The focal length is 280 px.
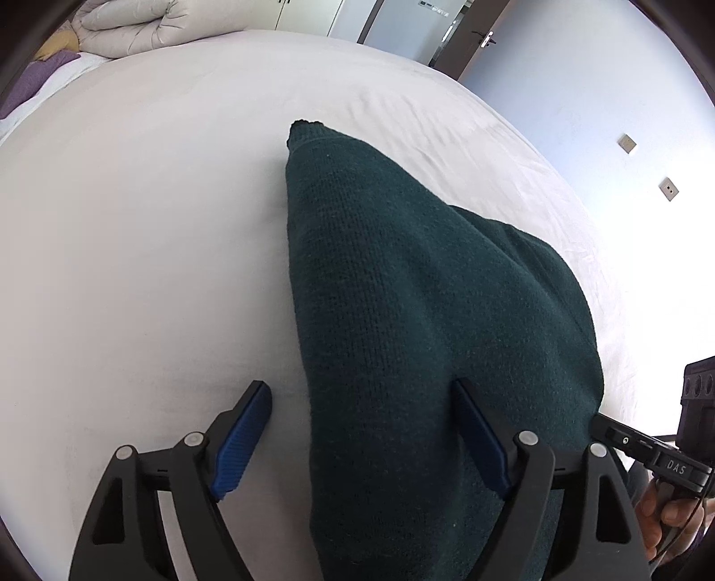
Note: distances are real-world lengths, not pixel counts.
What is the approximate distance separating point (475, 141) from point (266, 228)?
46.8cm

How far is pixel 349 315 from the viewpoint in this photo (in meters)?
0.098

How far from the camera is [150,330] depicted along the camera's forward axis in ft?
0.379

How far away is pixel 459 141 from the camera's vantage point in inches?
15.26

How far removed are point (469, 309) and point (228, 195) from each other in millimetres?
179

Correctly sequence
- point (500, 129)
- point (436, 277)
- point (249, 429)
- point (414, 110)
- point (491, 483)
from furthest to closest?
point (500, 129), point (414, 110), point (436, 277), point (249, 429), point (491, 483)

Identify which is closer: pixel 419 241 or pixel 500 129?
pixel 419 241

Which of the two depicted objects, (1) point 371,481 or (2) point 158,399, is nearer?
(1) point 371,481

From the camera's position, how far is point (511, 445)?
6.6cm

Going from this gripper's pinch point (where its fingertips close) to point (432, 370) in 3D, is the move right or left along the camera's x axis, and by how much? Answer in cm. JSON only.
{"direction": "right", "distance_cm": 2.9}

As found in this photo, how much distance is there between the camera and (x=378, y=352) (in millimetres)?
93

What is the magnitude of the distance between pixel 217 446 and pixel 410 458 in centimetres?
6.3

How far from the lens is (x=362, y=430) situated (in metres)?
0.084

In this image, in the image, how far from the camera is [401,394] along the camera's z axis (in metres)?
0.090

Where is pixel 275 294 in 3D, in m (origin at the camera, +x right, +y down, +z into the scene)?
(-0.047, -0.008, 0.149)

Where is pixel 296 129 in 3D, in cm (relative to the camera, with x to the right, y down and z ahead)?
(-4.6, -13.5, 17.0)

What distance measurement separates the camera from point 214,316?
5.21 inches

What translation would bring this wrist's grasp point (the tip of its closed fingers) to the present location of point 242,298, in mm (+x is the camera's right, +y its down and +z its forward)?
(-64, -41, 12)

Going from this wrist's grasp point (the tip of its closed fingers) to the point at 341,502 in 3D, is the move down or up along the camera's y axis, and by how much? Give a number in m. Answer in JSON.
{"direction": "down", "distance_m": 0.032}

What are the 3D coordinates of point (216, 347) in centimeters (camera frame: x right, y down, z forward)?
(-7.2, 1.9, 12.6)

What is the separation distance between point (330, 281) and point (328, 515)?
0.292 ft

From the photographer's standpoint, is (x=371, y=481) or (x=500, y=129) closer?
(x=371, y=481)

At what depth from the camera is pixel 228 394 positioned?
0.117m

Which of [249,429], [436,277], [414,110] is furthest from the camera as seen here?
[414,110]

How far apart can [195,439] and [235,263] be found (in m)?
0.110

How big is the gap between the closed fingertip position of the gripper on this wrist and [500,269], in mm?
103

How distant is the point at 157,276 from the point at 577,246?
546 mm
